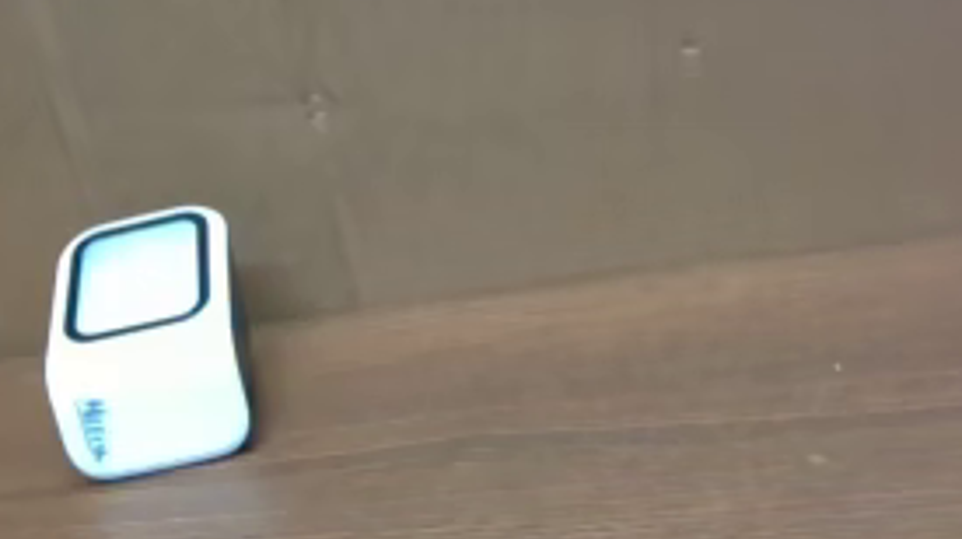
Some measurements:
Do you know how wide the scanner is? Report lengths in millimetres. Return JSON. -> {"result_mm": 93}
Report the depth value at the scanner. Report lengths in millimetres. Return JSON. -> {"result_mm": 526}
